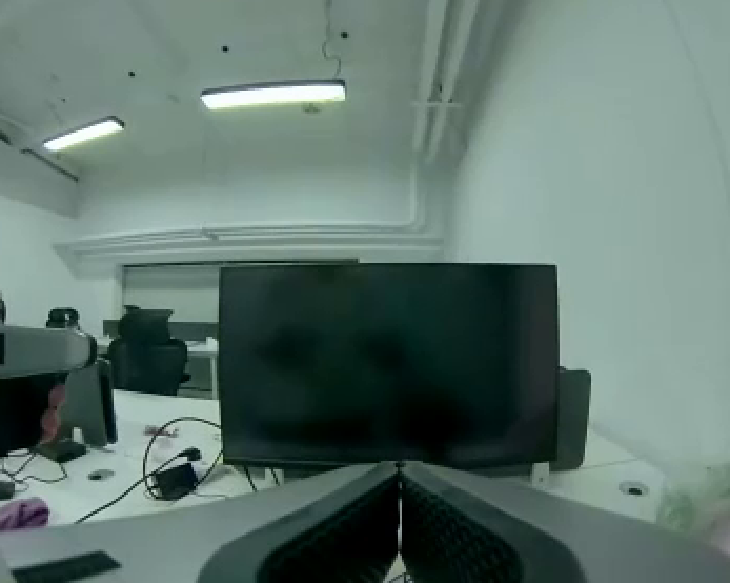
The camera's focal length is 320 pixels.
**Out of the point at 278,45 and the monitor located at 386,363, which one is the farther away? Return JSON.**
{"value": "point at 278,45"}

**The point at 396,198 — depth, in metres? Return JSON.**
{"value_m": 3.52}

**which of the point at 566,74 and the point at 579,497 does the camera see from farther away
Return JSON.**
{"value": "point at 566,74"}

**Please report the distance between the lens and the point at 331,38. Report lengths in metres. Return JSON.**
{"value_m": 2.35}

